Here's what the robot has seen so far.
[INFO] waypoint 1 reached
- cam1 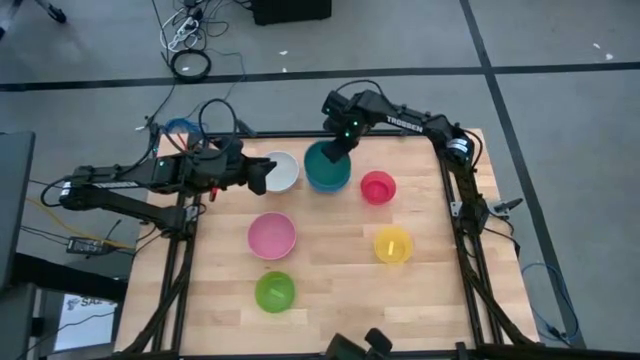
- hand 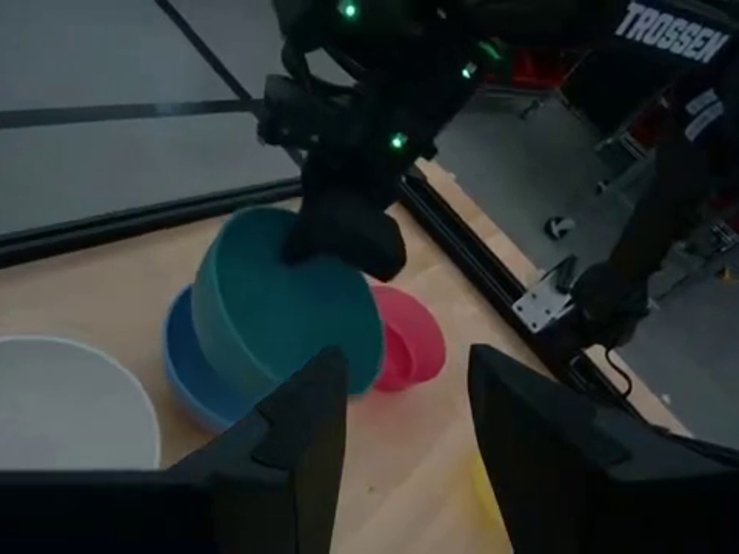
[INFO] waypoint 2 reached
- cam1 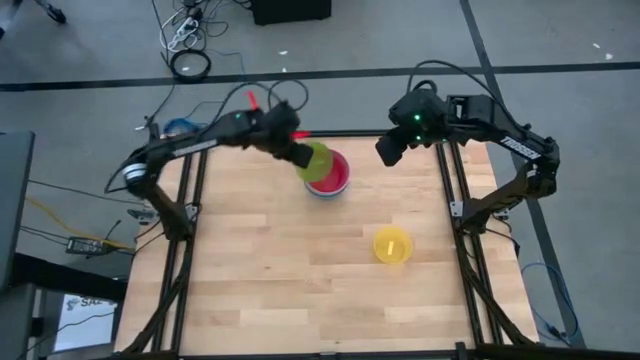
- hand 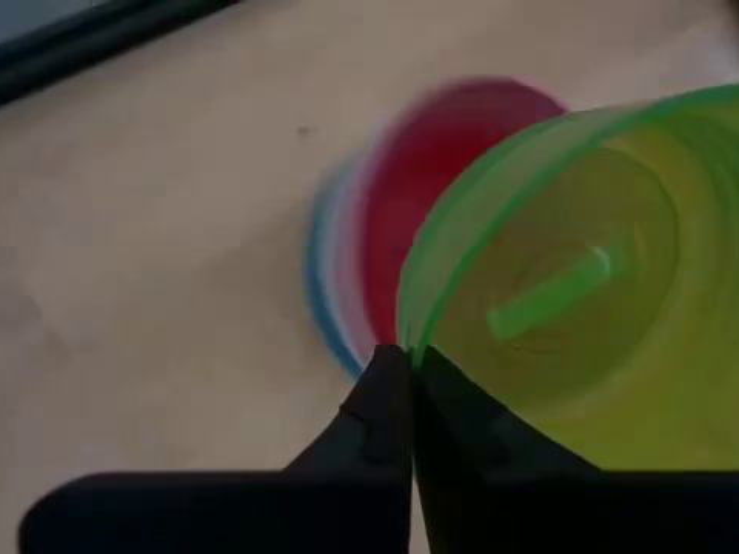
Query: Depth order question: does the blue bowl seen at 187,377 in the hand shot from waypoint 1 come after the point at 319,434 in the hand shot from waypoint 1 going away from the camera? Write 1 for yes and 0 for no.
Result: 1
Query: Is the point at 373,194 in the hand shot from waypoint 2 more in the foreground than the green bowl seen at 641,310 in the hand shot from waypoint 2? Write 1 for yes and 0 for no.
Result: 0
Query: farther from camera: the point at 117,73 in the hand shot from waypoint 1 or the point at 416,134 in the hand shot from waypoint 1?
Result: point at 117,73 in the hand shot from waypoint 1
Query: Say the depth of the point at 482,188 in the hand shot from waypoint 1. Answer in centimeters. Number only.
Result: 277.8
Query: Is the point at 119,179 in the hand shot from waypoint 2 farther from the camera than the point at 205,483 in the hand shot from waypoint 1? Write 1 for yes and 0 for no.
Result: 1
